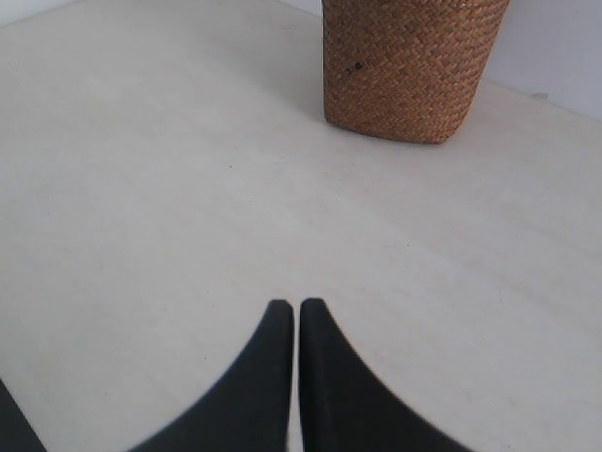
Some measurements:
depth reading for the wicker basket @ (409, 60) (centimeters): 48.4
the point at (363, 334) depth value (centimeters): 39.9
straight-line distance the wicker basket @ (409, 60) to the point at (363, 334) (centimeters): 28.0
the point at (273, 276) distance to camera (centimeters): 44.0
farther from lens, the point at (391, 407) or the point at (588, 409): point at (588, 409)
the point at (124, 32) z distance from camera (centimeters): 78.7
